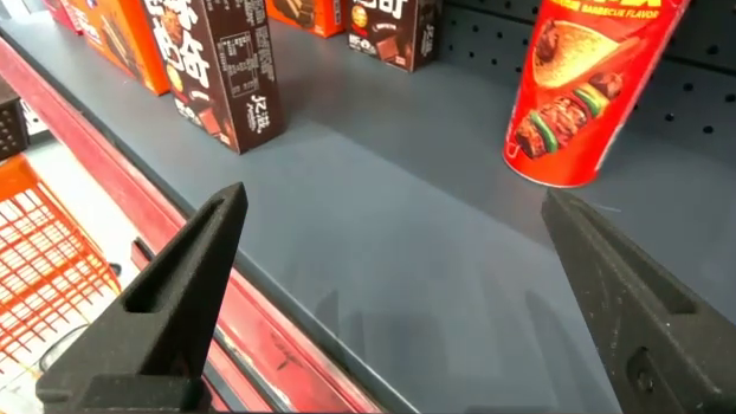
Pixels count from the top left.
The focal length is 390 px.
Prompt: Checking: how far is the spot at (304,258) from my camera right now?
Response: ~0.243m

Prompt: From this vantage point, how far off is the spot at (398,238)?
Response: ~0.258m

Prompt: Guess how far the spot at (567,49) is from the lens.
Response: ~0.228m

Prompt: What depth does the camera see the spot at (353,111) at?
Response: ~0.369m

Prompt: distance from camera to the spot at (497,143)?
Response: ~0.330m

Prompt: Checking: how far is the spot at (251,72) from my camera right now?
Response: ~0.292m

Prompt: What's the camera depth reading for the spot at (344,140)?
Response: ~0.336m

